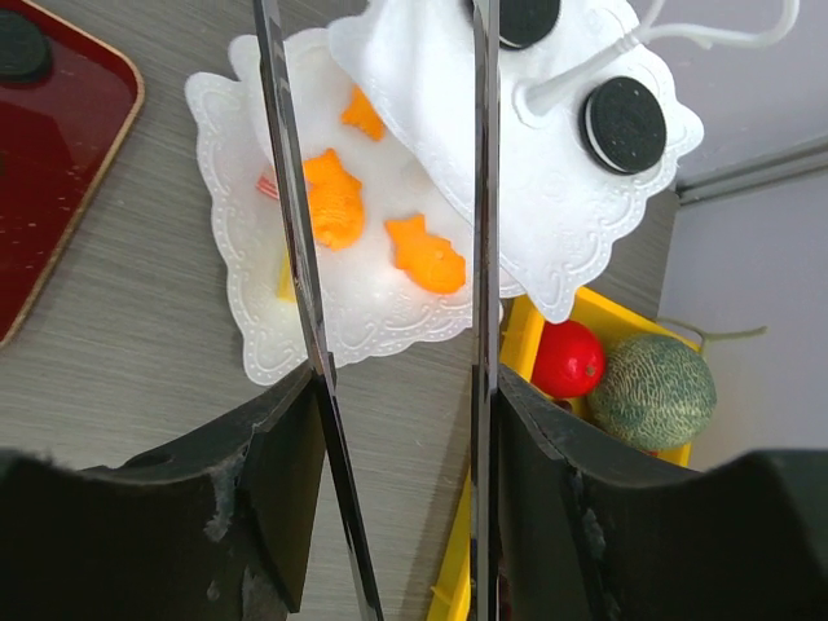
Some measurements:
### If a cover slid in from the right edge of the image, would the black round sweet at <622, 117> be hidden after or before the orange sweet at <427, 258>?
before

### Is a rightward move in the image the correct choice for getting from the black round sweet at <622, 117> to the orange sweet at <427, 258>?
no

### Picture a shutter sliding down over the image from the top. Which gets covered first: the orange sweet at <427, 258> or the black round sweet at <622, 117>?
the black round sweet

